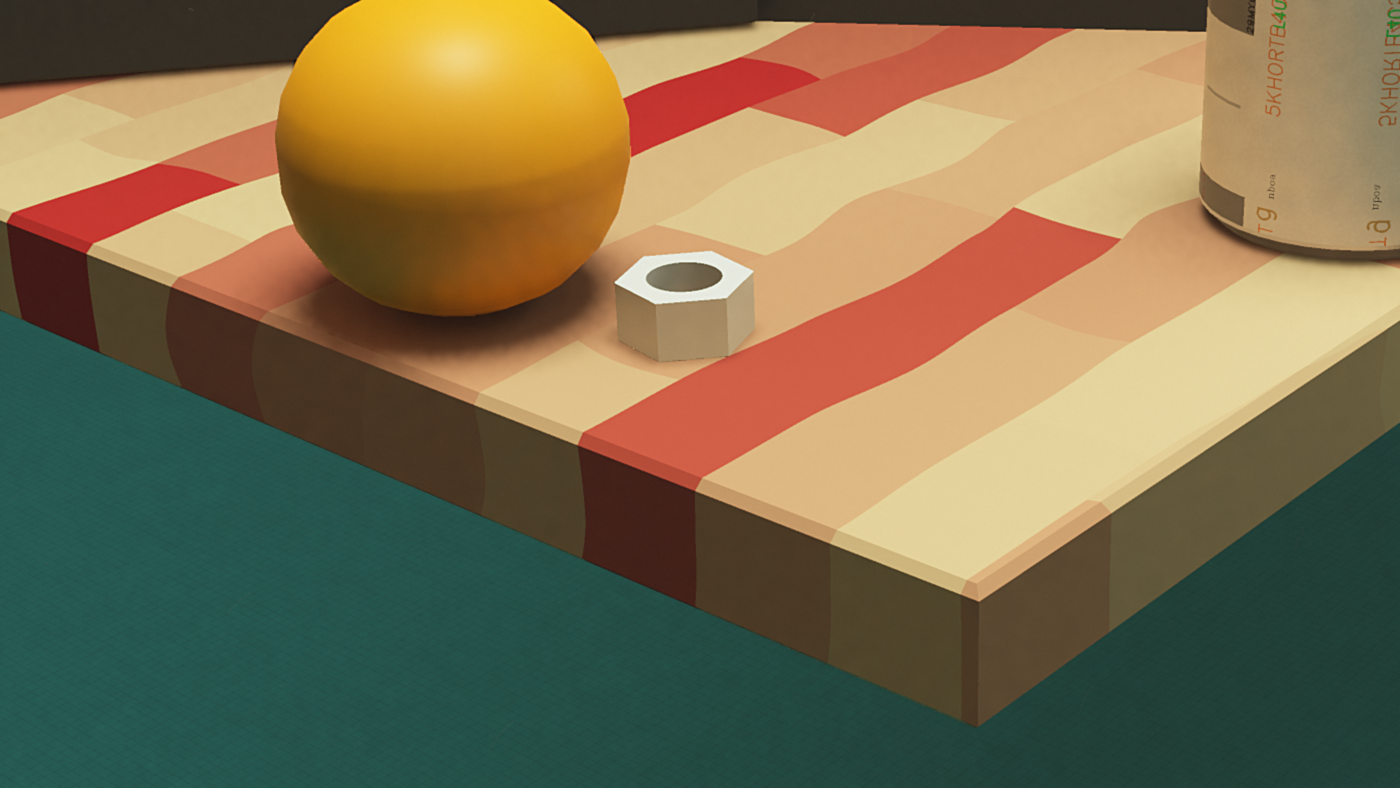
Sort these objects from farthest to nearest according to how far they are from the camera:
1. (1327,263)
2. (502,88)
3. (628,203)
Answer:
(628,203) → (1327,263) → (502,88)

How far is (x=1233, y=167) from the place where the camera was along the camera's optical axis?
57.5 cm

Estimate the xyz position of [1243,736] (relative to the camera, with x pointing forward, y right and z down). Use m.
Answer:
(1.794, 0.381, 0.240)

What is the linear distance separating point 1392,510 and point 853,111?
151.0 centimetres

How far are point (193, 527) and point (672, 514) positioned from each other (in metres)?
1.692

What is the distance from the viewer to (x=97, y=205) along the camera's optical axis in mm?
632

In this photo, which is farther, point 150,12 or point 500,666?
point 500,666

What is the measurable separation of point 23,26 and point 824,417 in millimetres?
308

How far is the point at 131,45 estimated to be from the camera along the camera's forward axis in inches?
28.11

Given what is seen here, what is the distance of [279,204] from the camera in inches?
24.70

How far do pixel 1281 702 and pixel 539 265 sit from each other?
139.2 centimetres

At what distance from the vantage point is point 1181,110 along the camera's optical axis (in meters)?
0.663

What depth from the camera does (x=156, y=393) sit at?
2371 millimetres

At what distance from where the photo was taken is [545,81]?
52.7cm

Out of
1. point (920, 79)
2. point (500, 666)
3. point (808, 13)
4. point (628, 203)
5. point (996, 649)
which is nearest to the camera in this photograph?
point (996, 649)

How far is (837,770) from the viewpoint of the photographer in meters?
1.776

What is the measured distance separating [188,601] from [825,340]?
1.550 m

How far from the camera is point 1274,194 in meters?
0.568

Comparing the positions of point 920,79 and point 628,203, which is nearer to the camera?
point 628,203

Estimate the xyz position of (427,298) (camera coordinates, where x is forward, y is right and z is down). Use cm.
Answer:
(53.9, -5.7, -2.0)

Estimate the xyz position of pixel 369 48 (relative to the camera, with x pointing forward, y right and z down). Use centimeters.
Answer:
(52.7, -6.8, -7.1)

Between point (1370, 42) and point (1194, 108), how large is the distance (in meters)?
0.120

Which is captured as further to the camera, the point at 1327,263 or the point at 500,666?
the point at 500,666
